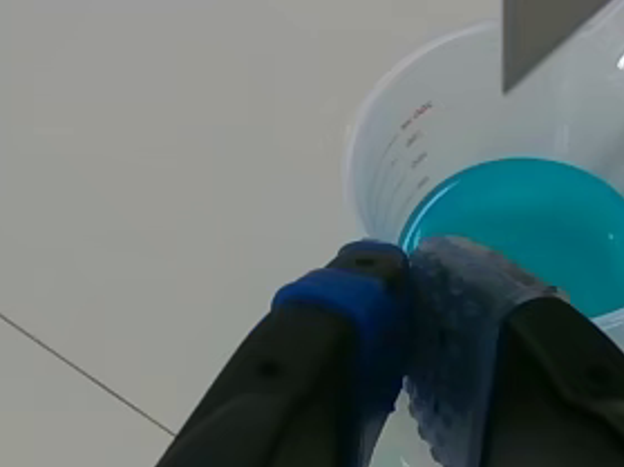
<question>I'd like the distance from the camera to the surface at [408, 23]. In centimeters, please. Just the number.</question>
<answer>35.8</answer>
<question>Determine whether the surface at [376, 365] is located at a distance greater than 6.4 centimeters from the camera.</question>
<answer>Yes.</answer>
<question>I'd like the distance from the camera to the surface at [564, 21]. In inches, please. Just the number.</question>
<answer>7.0</answer>
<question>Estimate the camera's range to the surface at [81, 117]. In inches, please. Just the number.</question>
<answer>14.4</answer>
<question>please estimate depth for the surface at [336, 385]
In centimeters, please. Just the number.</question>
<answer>9.8</answer>
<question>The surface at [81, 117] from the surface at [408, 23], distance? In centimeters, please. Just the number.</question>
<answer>13.9</answer>
